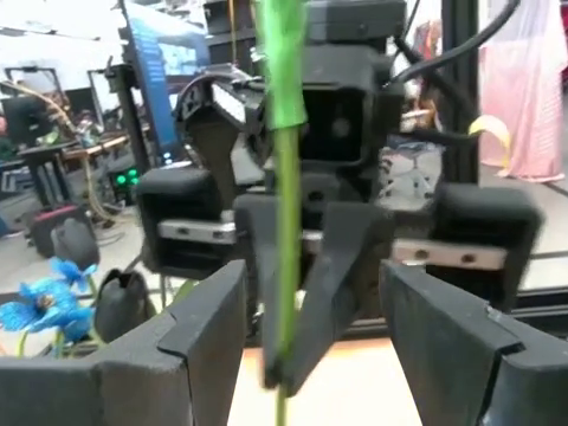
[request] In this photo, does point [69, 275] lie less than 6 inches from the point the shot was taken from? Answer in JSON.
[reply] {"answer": false}
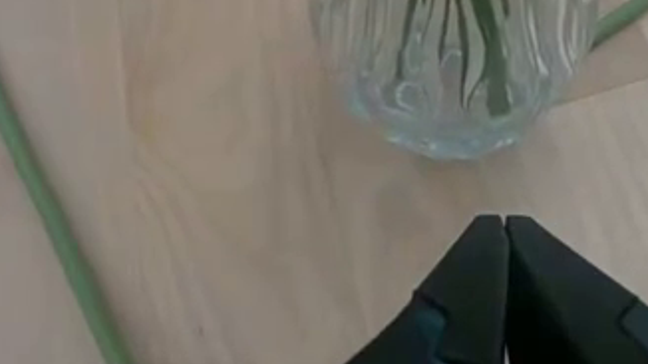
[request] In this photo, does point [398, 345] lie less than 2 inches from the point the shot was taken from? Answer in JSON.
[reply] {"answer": false}
